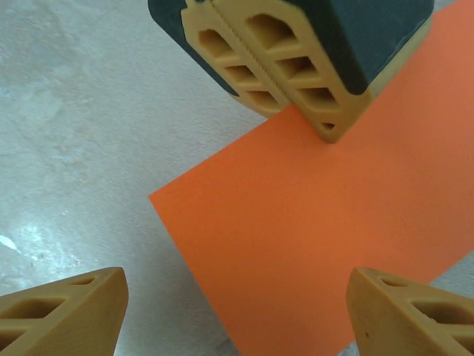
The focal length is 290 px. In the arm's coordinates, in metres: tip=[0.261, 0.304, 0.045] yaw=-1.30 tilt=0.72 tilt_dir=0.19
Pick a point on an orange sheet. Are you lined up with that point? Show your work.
Orange sheet: pixel (272, 222)
Going straight down, the gripper lands at: (237, 281)
Gap right in the image ≈ 0.011 m
Gap up in the image ≈ 0.019 m
Image right, in the arm's axes = (cos(yaw), sin(yaw)) = (cos(-1.30), sin(-1.30)) = (0.267, -0.964)
Image up, in the arm's axes = (-sin(yaw), cos(yaw)) = (0.964, 0.267)
Move = gap right × image right + gap up × image up = 0.011 × (0.267, -0.964) + 0.019 × (0.964, 0.267) = (0.021, -0.006) m
New position = tip + move = (0.261, 0.304) + (0.021, -0.006) = (0.282, 0.298) m
Distance to move = √(0.021² + (-0.006)²) = 0.022 m
Lined up (within 0.02 m)? 0.022 ≥ 0.02, so no
